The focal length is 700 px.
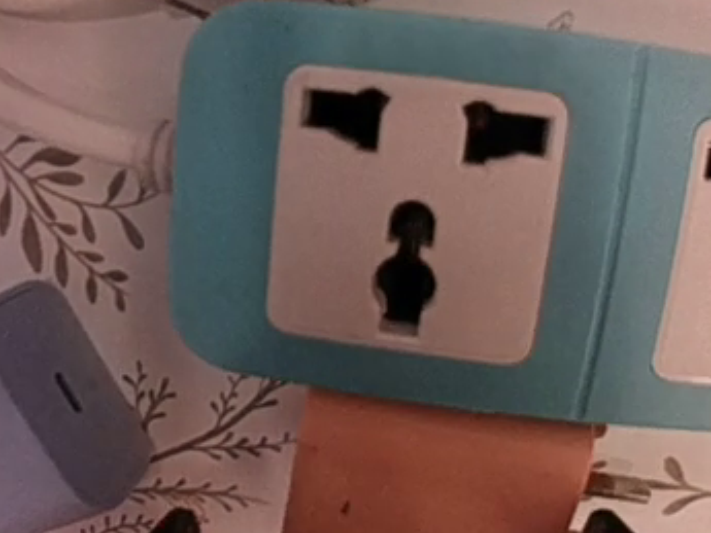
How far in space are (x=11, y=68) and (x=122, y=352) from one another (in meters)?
0.058

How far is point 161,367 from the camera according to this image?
0.425ft

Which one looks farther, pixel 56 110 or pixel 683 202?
pixel 56 110

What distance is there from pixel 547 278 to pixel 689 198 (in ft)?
0.065

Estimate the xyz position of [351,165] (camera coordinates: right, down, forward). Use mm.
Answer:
(-1, -12, 83)

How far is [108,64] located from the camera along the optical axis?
0.116m

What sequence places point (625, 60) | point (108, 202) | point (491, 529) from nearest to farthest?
point (625, 60) → point (491, 529) → point (108, 202)

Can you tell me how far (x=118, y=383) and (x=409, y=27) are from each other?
0.299 ft

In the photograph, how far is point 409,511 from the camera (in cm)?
9.8

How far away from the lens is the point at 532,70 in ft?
0.251

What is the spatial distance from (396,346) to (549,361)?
0.063 ft

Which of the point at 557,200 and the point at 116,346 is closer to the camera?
the point at 557,200

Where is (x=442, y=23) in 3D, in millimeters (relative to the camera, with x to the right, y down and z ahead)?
(10, -28, 77)

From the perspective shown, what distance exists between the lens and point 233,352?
0.092 metres

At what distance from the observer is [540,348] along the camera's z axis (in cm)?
8.5

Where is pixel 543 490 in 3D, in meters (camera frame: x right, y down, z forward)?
(0.026, 0.032, 0.094)

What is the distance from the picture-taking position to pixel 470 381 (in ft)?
0.287

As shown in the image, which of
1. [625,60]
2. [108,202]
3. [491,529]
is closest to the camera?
[625,60]

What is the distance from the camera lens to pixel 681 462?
119 mm

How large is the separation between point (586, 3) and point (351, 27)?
4.5 cm

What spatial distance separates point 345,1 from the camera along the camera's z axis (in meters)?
0.107

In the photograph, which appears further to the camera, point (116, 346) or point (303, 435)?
point (116, 346)
